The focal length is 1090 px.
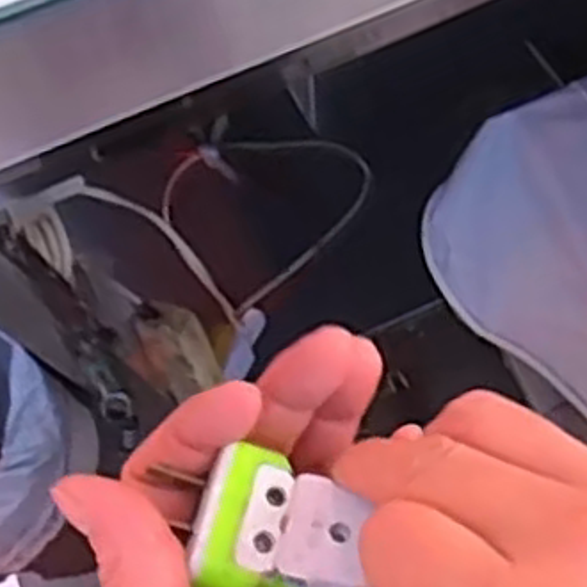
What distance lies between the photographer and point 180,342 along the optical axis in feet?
3.49

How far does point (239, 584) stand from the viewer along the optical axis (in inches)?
10.92

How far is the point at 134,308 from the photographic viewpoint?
1.02 meters

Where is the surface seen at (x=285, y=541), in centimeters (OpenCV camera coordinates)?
(-0.2, 6.4, 28.3)

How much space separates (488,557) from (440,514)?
0.02m

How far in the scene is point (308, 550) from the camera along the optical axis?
0.925 feet

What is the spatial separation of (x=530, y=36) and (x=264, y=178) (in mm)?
348

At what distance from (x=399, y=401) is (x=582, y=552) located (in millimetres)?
1236

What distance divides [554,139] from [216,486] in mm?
485

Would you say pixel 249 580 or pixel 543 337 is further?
pixel 543 337

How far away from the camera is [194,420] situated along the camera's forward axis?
0.957ft

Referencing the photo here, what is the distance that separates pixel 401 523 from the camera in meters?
0.24

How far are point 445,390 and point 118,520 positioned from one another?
118.5 cm

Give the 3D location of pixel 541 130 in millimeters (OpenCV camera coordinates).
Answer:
(163, -107, 707)

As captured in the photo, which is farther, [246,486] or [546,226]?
[546,226]

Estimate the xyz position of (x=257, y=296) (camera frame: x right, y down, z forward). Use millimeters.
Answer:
(-40, 3, 1220)

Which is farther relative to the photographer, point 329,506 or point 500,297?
point 500,297

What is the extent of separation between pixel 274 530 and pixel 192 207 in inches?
39.45

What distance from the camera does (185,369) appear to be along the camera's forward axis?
3.549ft

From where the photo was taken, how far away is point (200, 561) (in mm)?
275

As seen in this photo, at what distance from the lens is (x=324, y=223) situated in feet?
4.22
